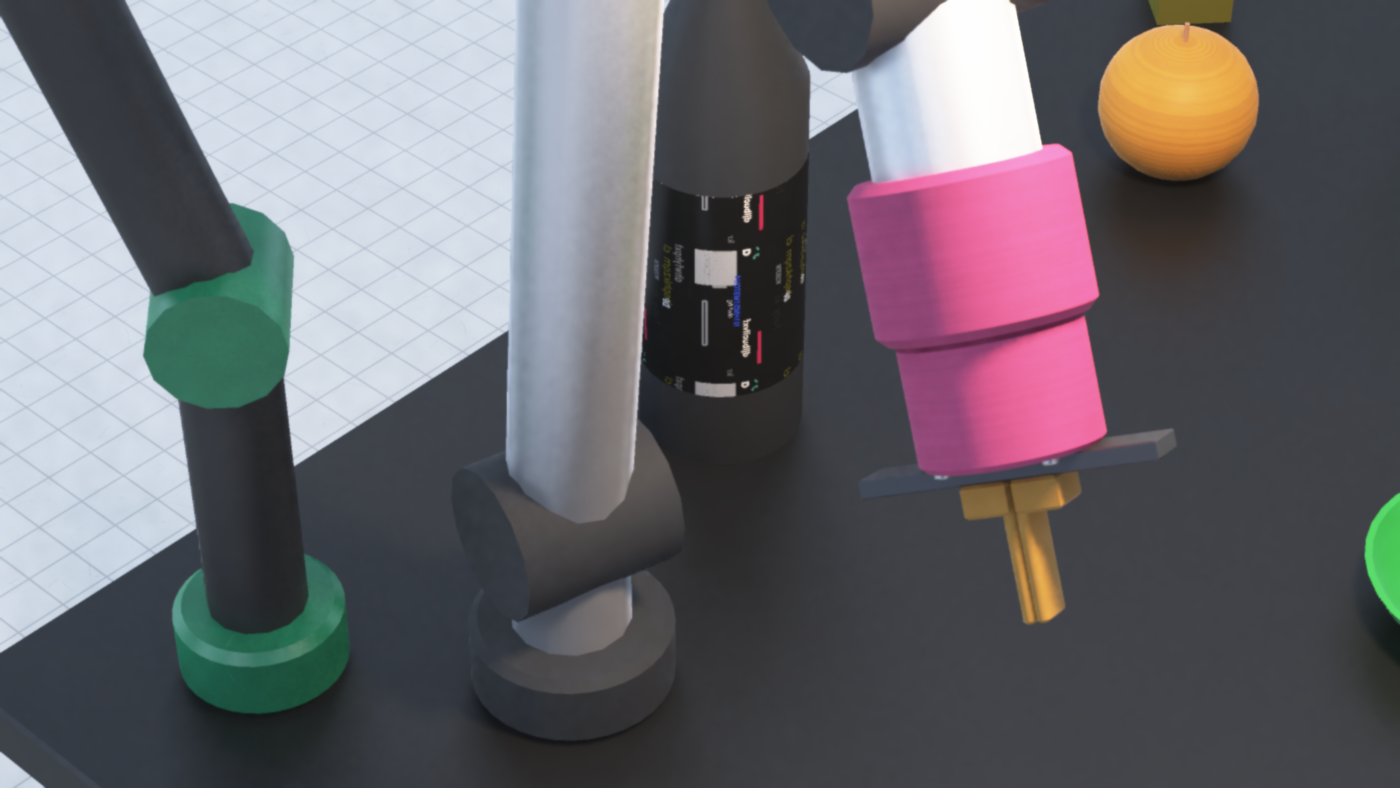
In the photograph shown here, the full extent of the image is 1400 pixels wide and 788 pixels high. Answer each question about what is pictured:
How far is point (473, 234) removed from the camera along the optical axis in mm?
2780

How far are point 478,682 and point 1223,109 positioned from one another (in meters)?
0.507

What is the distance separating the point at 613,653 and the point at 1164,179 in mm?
462

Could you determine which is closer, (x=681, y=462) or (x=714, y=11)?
(x=714, y=11)

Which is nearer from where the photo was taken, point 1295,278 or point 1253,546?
point 1253,546

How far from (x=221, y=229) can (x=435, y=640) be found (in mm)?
244

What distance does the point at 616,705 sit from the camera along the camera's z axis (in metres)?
1.246

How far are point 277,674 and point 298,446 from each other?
131.0 centimetres

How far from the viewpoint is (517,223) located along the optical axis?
1104mm

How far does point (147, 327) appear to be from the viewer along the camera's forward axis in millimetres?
1143

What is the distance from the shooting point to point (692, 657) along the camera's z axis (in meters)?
1.295

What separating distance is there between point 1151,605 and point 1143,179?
1.048 feet

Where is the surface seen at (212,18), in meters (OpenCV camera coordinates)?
(-0.490, -0.378, 3.063)

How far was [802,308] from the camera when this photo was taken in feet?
4.494

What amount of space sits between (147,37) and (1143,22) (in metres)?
1.579

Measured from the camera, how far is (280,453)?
1209 mm

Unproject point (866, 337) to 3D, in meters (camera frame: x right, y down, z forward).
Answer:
(0.080, -0.027, 1.464)

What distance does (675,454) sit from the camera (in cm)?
139.7

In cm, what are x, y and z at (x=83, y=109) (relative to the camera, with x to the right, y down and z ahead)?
(-22.0, -10.2, 108.8)

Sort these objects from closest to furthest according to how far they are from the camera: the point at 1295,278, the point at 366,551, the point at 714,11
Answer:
the point at 714,11, the point at 366,551, the point at 1295,278

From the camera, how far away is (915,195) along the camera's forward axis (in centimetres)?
87.1

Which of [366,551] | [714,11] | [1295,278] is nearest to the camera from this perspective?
[714,11]
